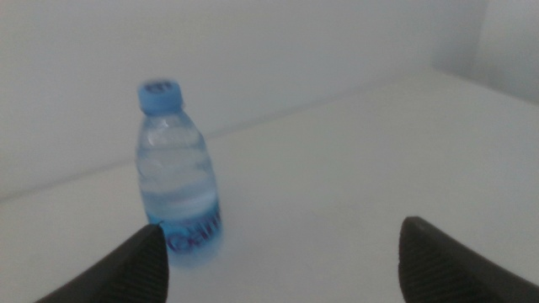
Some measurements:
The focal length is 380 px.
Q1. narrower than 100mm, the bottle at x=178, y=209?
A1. Yes

